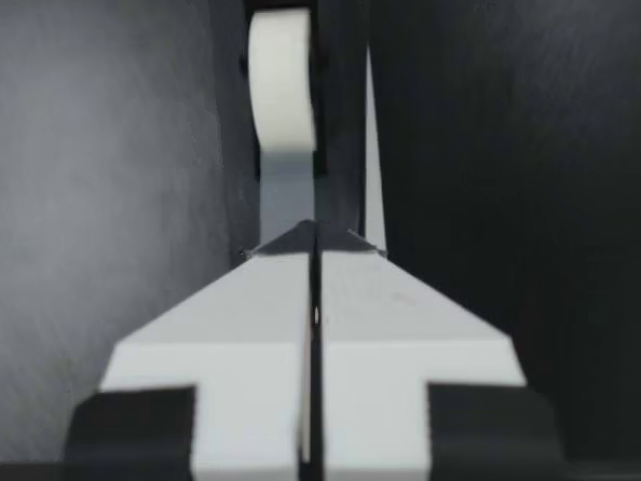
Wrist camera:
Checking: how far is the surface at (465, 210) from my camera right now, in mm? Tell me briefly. 285 millimetres or so.
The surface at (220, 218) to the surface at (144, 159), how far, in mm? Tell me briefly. Just about 43 millimetres.
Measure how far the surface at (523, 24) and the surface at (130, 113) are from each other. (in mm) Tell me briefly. Looks like 172 millimetres.
